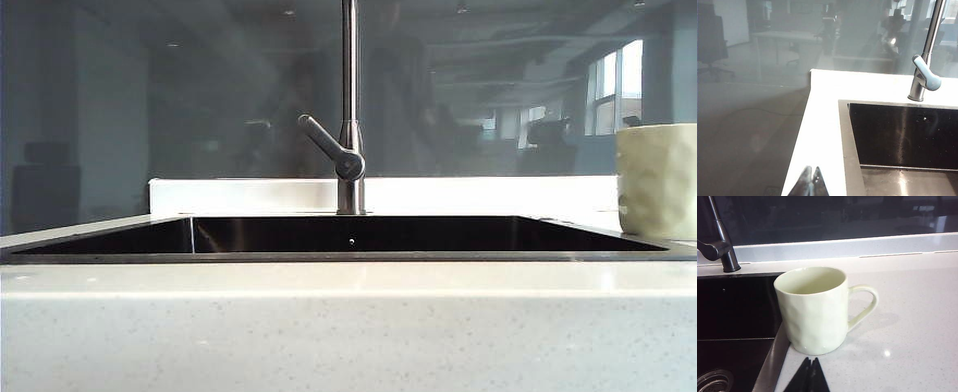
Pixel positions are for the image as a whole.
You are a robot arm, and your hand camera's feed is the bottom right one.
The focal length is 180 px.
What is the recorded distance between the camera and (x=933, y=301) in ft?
1.100

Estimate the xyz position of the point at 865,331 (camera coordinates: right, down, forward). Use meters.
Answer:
(0.052, 0.056, 0.271)

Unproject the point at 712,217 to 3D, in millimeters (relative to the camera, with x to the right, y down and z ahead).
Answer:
(-312, -201, 493)

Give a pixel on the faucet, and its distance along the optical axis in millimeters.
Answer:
[721,245], 499 millimeters

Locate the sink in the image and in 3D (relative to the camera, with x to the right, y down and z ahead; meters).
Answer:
(733, 310), at (-0.265, 0.047, 0.513)

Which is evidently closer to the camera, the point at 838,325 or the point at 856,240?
the point at 838,325

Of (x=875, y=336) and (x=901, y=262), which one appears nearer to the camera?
(x=875, y=336)

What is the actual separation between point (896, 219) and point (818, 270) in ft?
1.357

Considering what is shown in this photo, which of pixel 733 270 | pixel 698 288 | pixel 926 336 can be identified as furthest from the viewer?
pixel 733 270

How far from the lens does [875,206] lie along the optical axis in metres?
0.546

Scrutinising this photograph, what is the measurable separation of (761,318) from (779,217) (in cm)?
30.7

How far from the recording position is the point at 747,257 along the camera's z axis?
1.991ft

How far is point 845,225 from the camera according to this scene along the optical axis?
571mm

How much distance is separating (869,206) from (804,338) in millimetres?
469

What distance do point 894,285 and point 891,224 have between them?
258mm

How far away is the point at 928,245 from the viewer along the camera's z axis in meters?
0.567

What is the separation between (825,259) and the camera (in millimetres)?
593

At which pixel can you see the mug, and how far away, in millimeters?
(813,314), 205 millimeters

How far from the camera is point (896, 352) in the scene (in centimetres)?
23.4

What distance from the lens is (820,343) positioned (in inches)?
8.93
